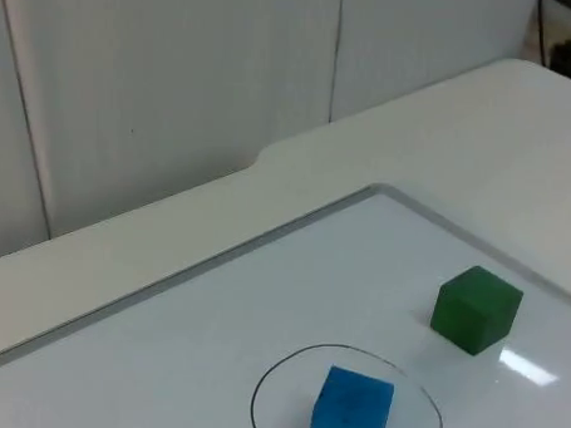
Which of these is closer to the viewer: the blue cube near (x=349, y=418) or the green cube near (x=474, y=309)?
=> the blue cube
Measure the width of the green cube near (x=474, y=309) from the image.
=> approx. 2.9 inches
